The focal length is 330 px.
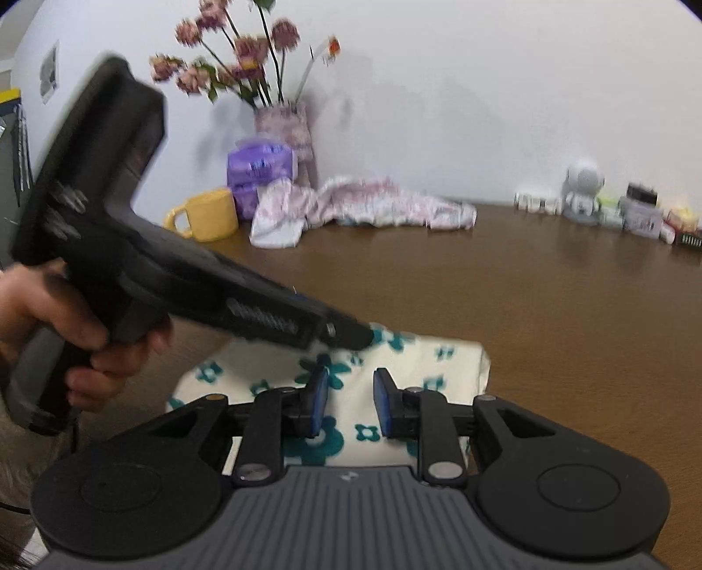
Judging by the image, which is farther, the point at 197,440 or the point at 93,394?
the point at 93,394

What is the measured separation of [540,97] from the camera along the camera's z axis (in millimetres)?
519

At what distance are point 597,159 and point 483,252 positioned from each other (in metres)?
0.45

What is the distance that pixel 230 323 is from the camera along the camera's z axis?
11.3cm

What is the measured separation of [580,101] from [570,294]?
0.52 meters

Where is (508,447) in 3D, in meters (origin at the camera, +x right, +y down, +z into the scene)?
(0.035, 0.033, 0.060)

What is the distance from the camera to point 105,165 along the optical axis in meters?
0.10

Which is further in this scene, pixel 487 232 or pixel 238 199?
pixel 238 199

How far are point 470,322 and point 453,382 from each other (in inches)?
5.54

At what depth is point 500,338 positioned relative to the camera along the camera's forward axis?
0.26 m

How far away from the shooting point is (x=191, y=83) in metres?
0.51

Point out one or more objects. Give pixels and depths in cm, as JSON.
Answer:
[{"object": "yellow mug", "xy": [206, 215], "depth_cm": 54.5}, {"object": "crumpled pink floral garment", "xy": [364, 206], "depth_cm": 55.2}, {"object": "brown table", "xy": [571, 307], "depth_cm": 29.4}, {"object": "purple pack", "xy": [259, 169], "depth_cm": 59.0}]

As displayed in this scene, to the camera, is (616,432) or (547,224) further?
(547,224)

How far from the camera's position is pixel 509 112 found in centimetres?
56.7

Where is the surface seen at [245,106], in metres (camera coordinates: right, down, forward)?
(-0.295, -0.534, 0.769)

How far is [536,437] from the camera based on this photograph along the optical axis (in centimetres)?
6.1

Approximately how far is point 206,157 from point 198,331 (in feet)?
2.67

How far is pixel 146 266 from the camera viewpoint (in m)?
0.09
